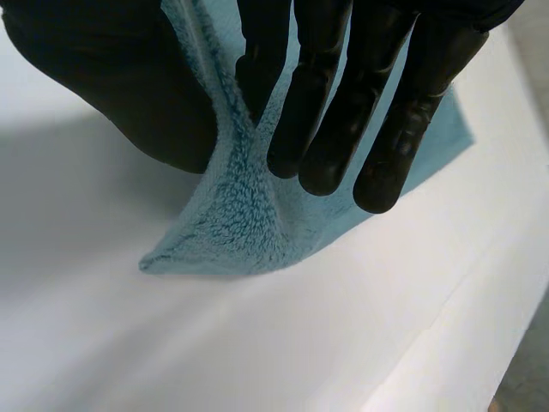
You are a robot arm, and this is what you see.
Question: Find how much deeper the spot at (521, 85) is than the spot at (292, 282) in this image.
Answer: 33.8 centimetres.

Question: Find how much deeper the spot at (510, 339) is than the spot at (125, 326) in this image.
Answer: 22.7 centimetres.

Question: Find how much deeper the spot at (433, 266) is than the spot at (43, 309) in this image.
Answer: 17.8 centimetres.

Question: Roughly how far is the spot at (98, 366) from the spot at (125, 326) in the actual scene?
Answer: 2.0 centimetres.

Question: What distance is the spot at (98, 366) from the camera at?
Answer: 15.6 centimetres.

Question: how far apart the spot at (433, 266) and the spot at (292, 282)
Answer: 17.4 centimetres.

